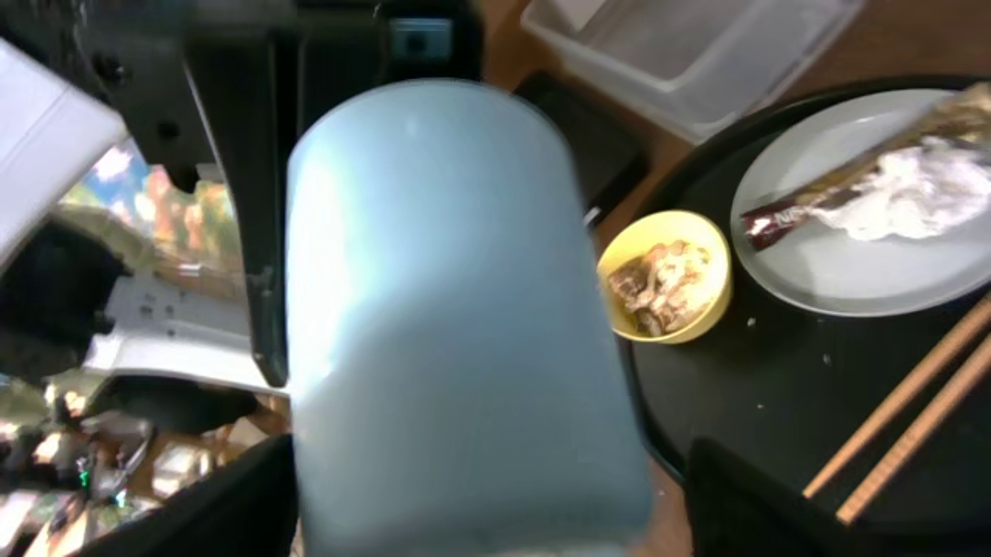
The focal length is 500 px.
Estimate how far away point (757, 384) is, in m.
0.388
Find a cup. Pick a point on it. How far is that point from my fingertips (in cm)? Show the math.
Where the fingertips would meet: at (489, 461), depth ≈ 9.5 cm
Cup: at (457, 310), depth ≈ 7.9 cm
Forward = object depth - fingertip depth = 7.9 - 9.5 = -1.6 cm
Right of the fingertips ≈ -0.5 cm
Down from the fingertips ≈ -3.0 cm
Straight-line distance = √(forward² + right² + down²) = √((-1.6)² + (-0.5)² + (-3.0)²) = 3.4 cm
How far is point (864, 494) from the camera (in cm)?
31.6
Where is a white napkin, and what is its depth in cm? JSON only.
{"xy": [928, 183], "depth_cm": 33.5}
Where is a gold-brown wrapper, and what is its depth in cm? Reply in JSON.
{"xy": [821, 201], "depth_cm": 38.1}
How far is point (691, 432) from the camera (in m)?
0.406
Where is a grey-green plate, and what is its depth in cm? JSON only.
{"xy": [866, 254], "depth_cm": 37.3}
